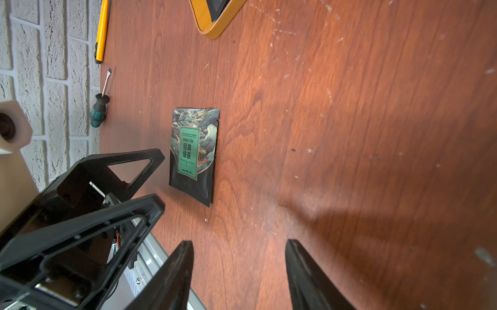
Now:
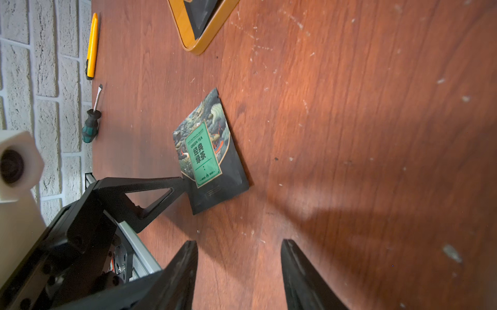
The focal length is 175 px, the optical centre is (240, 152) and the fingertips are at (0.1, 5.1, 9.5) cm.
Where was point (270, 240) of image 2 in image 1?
[282, 232]
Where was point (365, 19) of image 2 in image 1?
[404, 1]
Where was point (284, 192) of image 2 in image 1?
[299, 184]
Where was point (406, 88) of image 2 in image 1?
[447, 78]
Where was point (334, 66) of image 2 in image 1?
[364, 53]
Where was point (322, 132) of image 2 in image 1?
[346, 123]
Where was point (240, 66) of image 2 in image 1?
[259, 51]
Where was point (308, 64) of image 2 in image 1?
[336, 50]
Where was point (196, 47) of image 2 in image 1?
[211, 31]
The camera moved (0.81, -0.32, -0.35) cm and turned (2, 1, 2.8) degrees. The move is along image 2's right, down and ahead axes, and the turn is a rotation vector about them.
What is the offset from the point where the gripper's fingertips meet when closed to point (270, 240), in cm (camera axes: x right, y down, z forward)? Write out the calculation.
Match in image 1: (282, 232)
Lens distortion: small
With the camera's turn undone = (282, 232) rotated by (-2, -1, -2.8) degrees = (283, 237)
Parallax in x = 283 − 270 = 13 px
Pixels from centre = 283 − 240 = 43 px
Depth = (focal length × move right − pixels from centre × move ahead) ÷ parallax = (175 × 0.81 − 43 × (-0.35)) ÷ 13 = (141.75 − (-15.05)) ÷ 13 = 156.8 ÷ 13 = 12.1 cm
Right of the camera ≈ 2.2 cm
Down from the camera ≈ 5.7 cm
Offset = (right, down, depth) − fingertips = (2.2, 5.7, 12.1) − (0.1, 5.1, 9.5) = (2.1, 0.6, 2.6) cm
Is that point where the fingertips would close? no
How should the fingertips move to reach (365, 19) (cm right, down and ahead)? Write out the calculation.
Match in image 1: (404, 1)
Lens distortion: small
With the camera's turn undone = (404, 1) rotated by (-2, -1, -2.8) degrees = (387, 6)
Parallax in x = 387 − 365 = 22 px
Pixels from centre = 387 − 240 = 147 px
Depth = (focal length × move right − pixels from centre × move ahead) ÷ parallax = (175 × 0.81 − 147 × (-0.35)) ÷ 22 = (141.75 − (-51.45)) ÷ 22 = 193.2 ÷ 22 = 8.8 cm
Right of the camera ≈ 6.3 cm
Down from the camera ≈ -6.2 cm
Offset = (right, down, depth) − fingertips = (6.3, -6.2, 8.8) − (0.1, 5.1, 9.5) = (6.2, -11.3, -0.7) cm
Is that point where the fingertips would close? no
